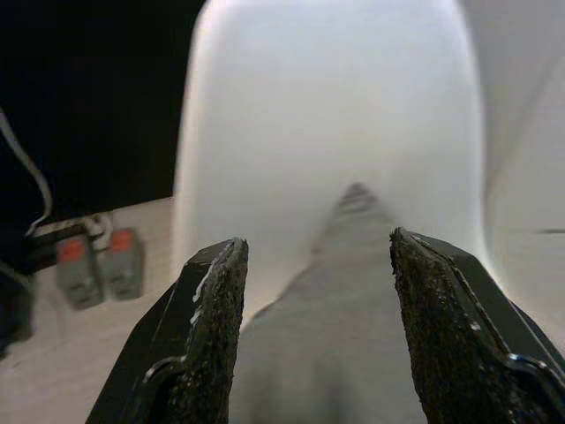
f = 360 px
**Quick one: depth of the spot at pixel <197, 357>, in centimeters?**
About 6cm

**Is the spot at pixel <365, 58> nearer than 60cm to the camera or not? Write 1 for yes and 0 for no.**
1

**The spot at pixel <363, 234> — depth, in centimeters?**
About 38cm

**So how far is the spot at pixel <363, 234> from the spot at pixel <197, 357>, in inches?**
About 13in

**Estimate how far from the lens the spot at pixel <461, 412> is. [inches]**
About 3in

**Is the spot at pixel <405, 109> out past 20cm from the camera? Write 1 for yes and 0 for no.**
1

